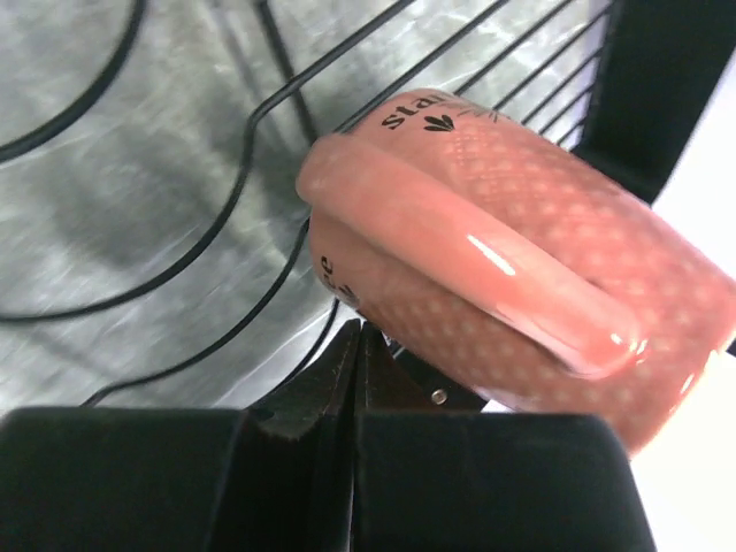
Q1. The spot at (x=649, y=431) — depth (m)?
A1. Approx. 0.083 meters

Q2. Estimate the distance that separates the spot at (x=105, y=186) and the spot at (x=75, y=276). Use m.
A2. Approx. 0.023 meters

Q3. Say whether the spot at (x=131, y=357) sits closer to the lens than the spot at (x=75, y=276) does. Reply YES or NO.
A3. NO

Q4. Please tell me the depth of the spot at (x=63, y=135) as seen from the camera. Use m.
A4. Approx. 0.088 meters

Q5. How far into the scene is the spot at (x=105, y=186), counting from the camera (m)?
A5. Approx. 0.098 meters

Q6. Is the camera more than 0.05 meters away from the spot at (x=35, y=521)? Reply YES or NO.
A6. NO

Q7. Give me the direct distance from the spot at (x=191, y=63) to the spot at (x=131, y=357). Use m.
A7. Approx. 0.082 meters

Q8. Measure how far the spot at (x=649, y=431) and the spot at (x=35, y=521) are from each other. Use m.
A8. Approx. 0.092 meters

